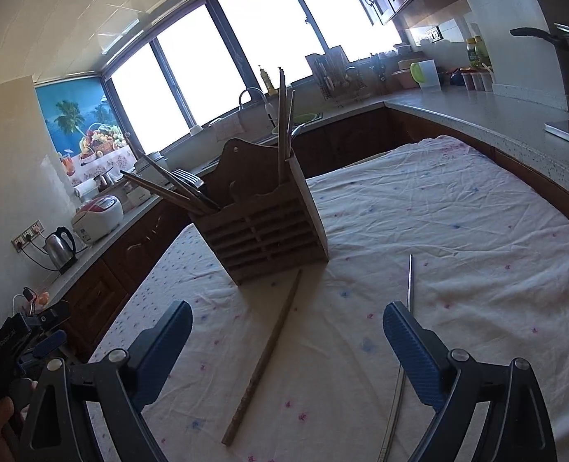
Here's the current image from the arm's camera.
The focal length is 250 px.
| pixel x=261, y=246 z-depth | 0.3 meters |
| viewer distance to pixel x=392, y=89 | 1.4 meters |
| distance pixel x=256, y=246 to pixel x=336, y=88 | 1.5 meters |
| range pixel x=261, y=246 to pixel x=101, y=76 | 2.9 meters |
| depth at pixel x=132, y=145 | 2.1 meters |
| closer to camera (pixel x=274, y=117 vs pixel x=256, y=246) | pixel x=256, y=246 |
